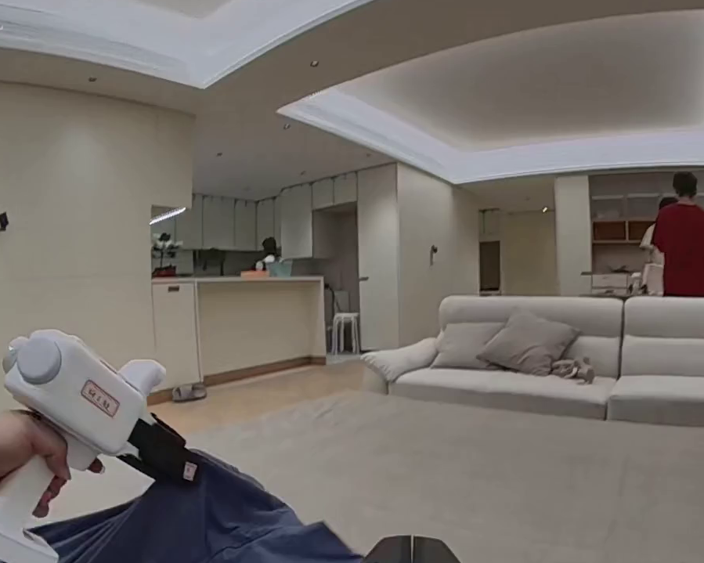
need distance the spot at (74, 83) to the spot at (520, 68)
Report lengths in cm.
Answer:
338 centimeters.
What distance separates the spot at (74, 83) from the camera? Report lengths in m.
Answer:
2.62 meters.
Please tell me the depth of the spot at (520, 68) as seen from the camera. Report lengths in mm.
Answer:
3264 millimeters.
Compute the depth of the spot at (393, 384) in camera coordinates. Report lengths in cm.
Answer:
232 centimeters.
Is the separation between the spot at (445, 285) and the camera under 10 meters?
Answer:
Yes.
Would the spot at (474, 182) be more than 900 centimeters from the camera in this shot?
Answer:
No.
